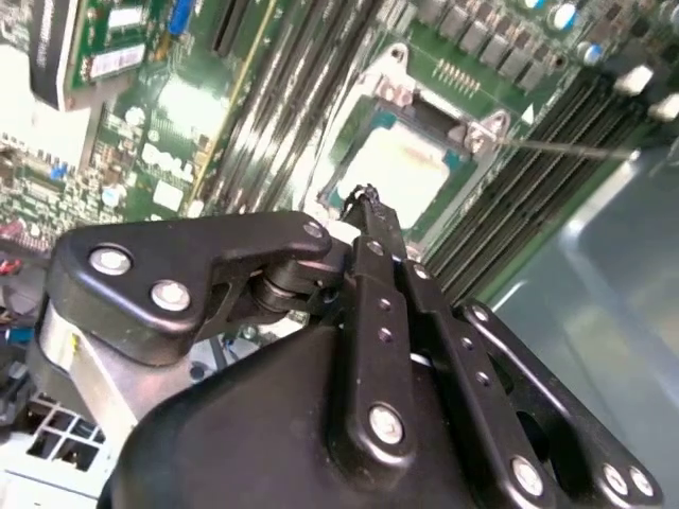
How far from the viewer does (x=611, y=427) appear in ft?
0.492

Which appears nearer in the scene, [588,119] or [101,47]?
[101,47]

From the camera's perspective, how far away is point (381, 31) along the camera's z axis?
0.175m

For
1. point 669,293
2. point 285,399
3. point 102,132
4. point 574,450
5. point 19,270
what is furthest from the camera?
point 19,270

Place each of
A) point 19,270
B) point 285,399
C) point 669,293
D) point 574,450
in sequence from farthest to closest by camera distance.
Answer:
1. point 19,270
2. point 669,293
3. point 574,450
4. point 285,399

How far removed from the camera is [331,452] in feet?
0.206

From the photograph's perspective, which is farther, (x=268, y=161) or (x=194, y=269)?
(x=268, y=161)

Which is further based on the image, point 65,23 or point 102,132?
point 102,132

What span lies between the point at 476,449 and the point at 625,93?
17.1 centimetres

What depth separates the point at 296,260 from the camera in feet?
0.354

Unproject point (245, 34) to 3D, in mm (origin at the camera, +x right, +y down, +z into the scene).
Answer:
(-39, -92, 177)

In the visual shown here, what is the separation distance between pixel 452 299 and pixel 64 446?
0.770 feet

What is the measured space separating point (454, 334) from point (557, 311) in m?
0.126

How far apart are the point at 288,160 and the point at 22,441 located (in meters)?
0.209

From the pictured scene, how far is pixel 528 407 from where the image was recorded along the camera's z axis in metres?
0.107

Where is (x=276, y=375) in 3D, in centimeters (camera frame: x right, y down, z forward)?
(-1.1, 2.1, 7.1)

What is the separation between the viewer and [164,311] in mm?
68

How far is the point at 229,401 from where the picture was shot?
0.063 metres

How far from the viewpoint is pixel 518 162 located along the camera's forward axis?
20.1cm

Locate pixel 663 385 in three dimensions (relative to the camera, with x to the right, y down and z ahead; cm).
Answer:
(11.1, 4.6, 14.1)

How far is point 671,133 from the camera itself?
0.184 metres

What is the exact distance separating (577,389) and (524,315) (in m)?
0.053

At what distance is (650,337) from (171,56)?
0.738 ft
